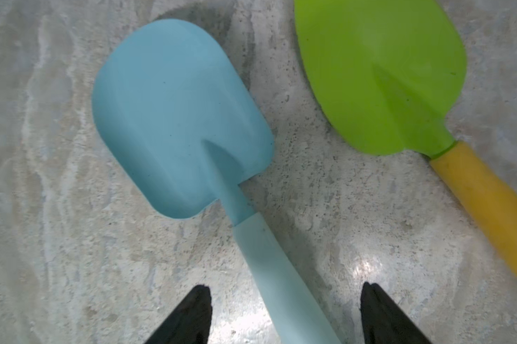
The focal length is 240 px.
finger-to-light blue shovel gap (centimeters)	8.9
